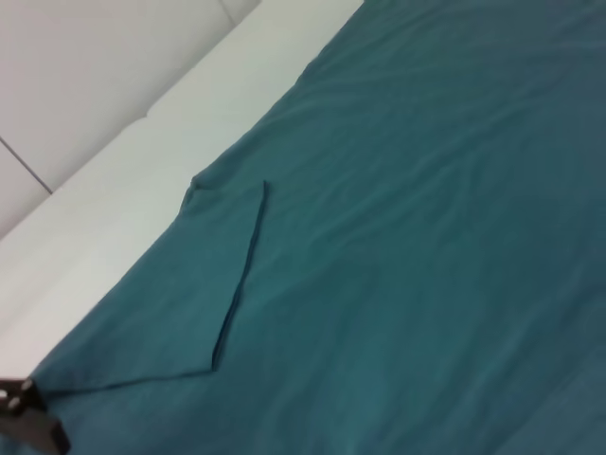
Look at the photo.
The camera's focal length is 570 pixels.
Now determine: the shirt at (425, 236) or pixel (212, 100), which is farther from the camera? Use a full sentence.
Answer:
Of the shirt at (425, 236) and pixel (212, 100), the camera is farther from pixel (212, 100).
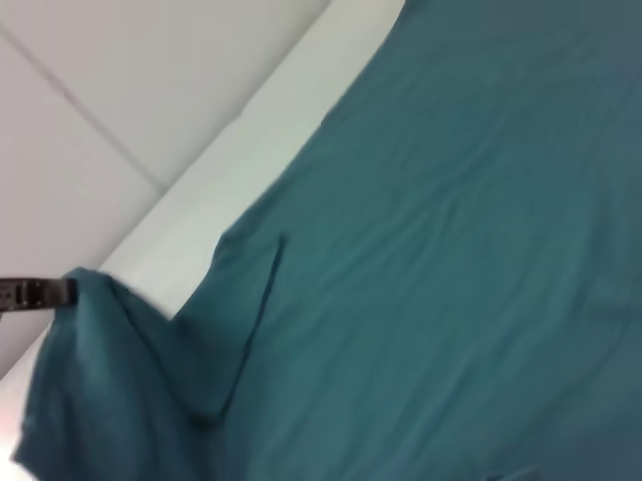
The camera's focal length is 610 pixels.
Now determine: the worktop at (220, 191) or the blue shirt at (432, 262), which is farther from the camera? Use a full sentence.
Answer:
Of the worktop at (220, 191) and the blue shirt at (432, 262), the camera is farther from the worktop.
